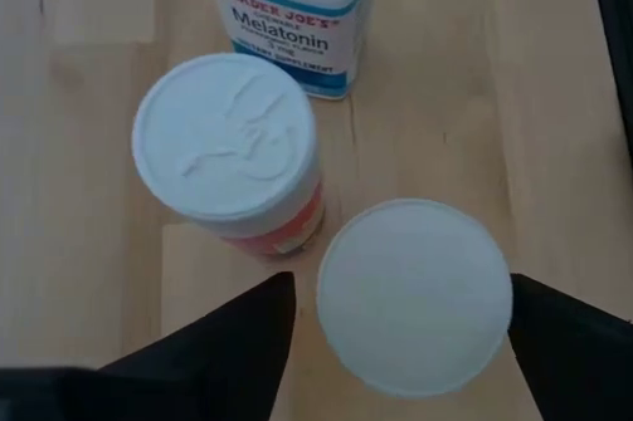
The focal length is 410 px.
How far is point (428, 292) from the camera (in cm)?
9.2
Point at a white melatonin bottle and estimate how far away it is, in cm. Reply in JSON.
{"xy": [293, 40], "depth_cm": 13.5}
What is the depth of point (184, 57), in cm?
17.1
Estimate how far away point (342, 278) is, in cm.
9.3
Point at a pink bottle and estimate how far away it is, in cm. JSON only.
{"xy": [227, 145], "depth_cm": 8.3}
